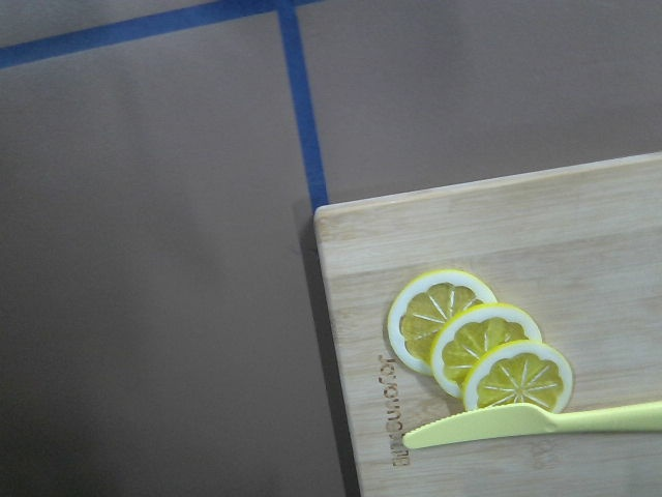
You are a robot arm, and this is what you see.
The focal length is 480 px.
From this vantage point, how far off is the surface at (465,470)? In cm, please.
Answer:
27.7 cm.
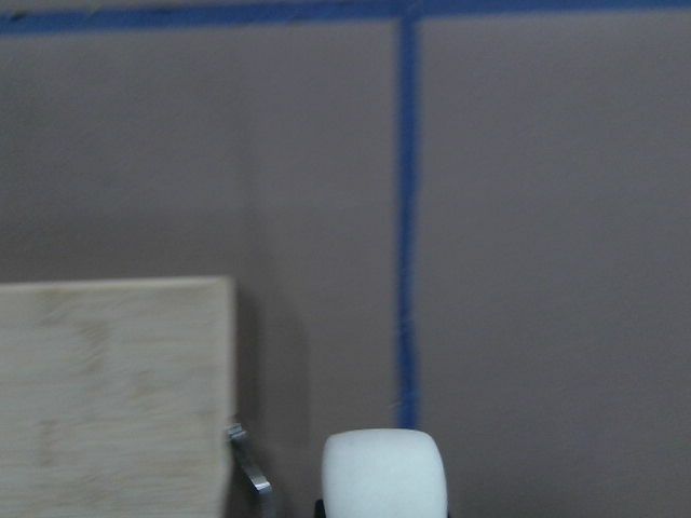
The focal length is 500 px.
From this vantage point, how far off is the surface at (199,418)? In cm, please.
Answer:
20.5 cm.
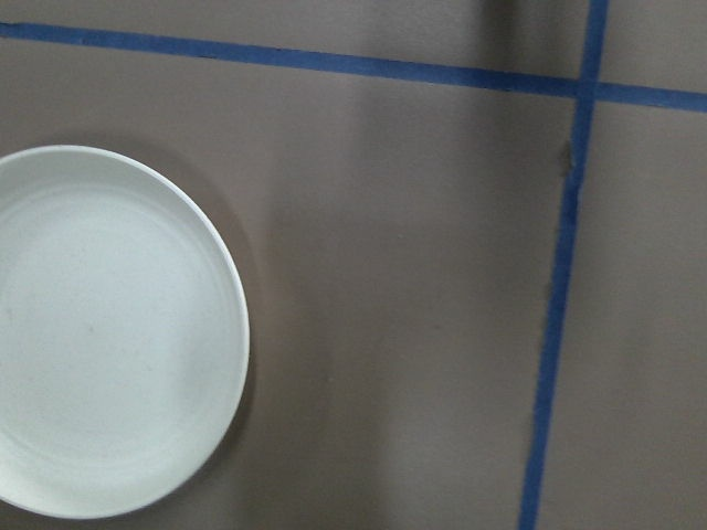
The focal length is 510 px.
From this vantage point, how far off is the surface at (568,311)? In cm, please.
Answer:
28.0 cm.
